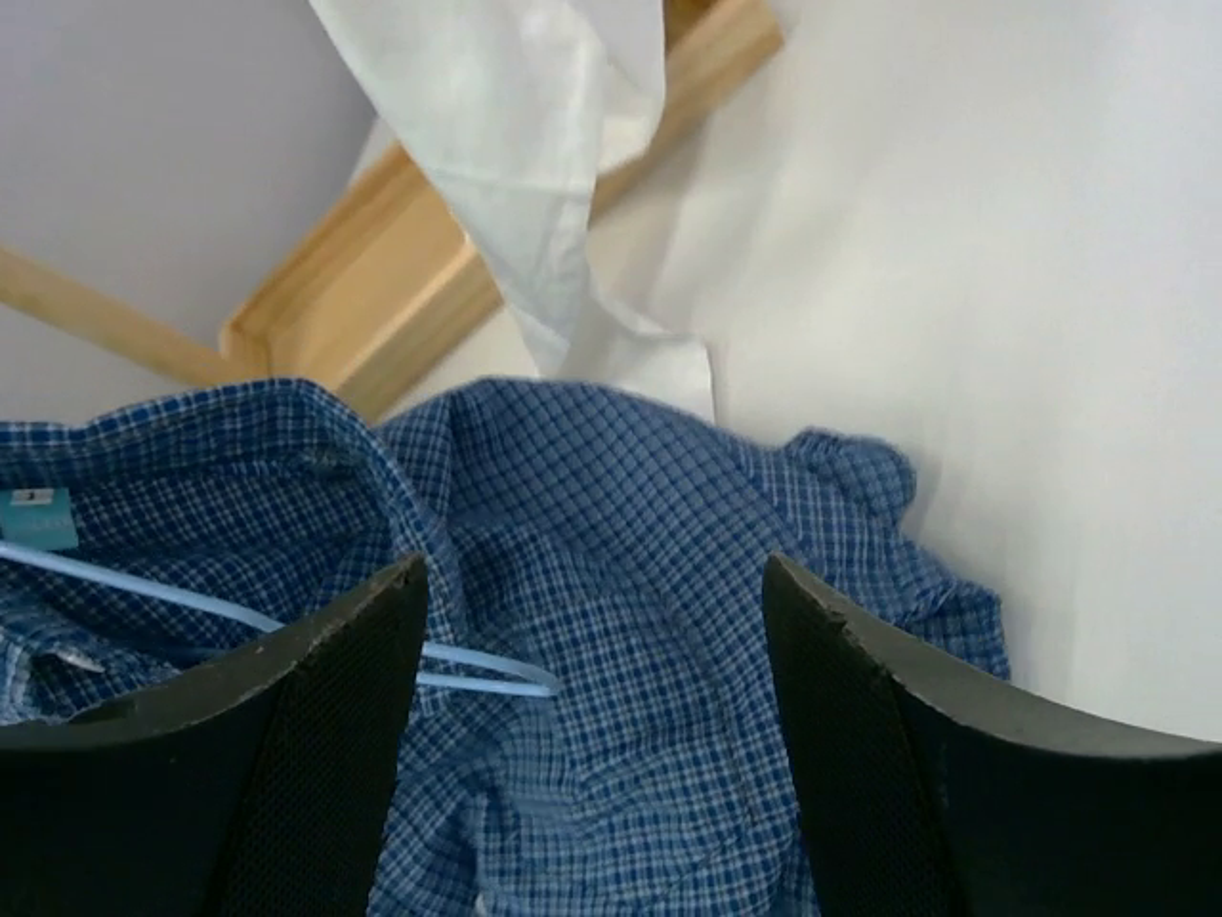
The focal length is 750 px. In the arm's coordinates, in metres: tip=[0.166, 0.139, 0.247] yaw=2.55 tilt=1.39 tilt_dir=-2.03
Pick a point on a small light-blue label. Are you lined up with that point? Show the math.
Small light-blue label: at (35, 516)
Going straight down, the gripper lands at: (903, 722)
Offset right in the picture ≈ -0.203 m
Offset up in the picture ≈ 0.046 m
Picture right, in the arm's axes = (cos(yaw), sin(yaw)) = (cos(2.55), sin(2.55)) = (-0.830, 0.558)
Picture up, in the arm's axes = (-sin(yaw), cos(yaw)) = (-0.558, -0.830)
Move = offset right × picture right + offset up × picture up = -0.203 × (-0.830, 0.558) + 0.046 × (-0.558, -0.830) = (0.143, -0.151) m
New position = tip + move = (0.166, 0.139) + (0.143, -0.151) = (0.309, -0.012) m
Length of the move = √(0.143² + (-0.151)²) = 0.208 m
Lined up (within 0.02 m)? 0.208 ≥ 0.02, so no
